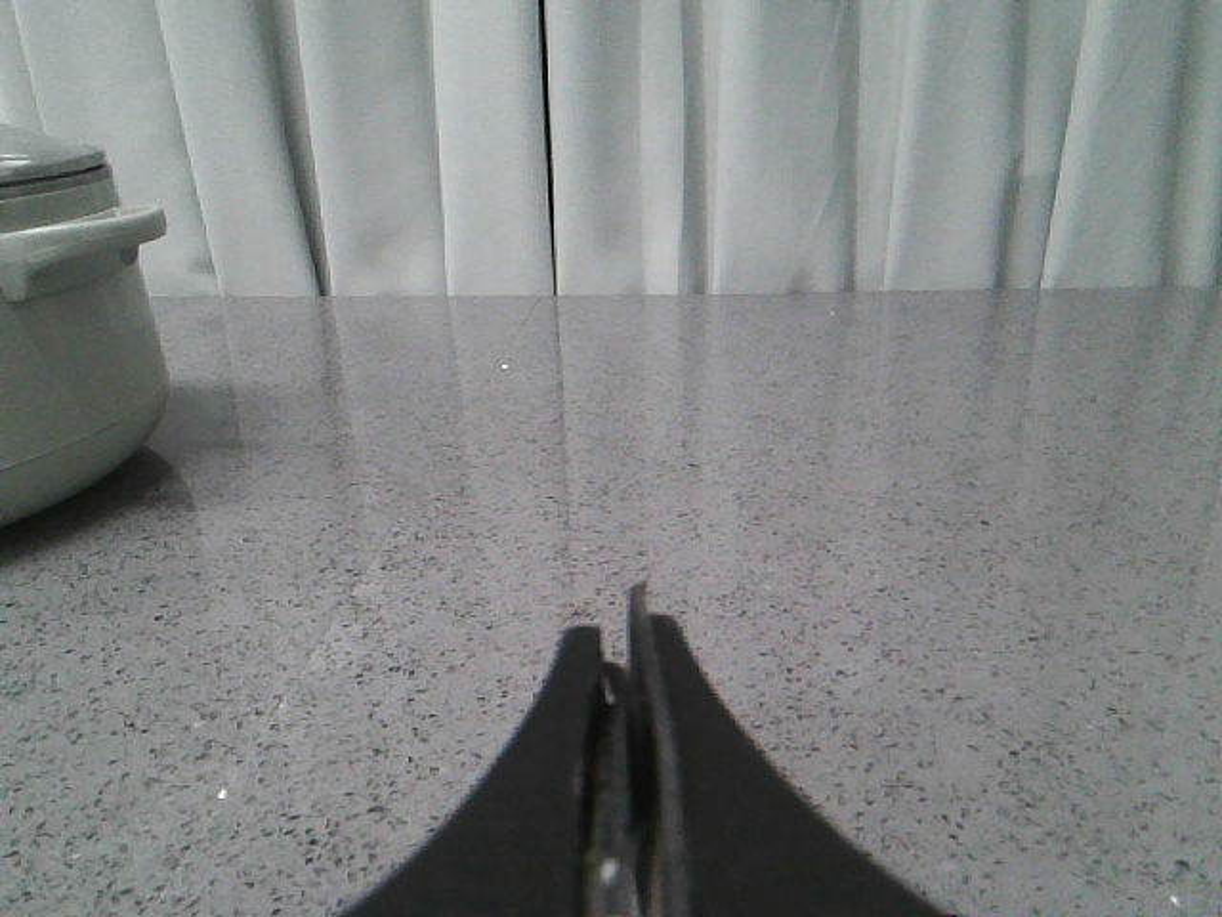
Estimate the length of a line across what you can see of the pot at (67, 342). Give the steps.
True size ≈ 14.4 cm
Opposite edges: (84, 146), (84, 488)
Apparent size = 488 - 146 = 342 px
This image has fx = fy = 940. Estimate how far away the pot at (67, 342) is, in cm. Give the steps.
Depth = focal length · true size / apparent size = 940 · 14.4 / 342 = 39.6 cm
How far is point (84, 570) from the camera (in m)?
0.360
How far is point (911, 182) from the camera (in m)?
0.723
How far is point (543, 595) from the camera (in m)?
0.333
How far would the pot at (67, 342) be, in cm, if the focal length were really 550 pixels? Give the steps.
Depth = focal length · true size / apparent size = 550 · 14.4 / 342 = 23.2 cm
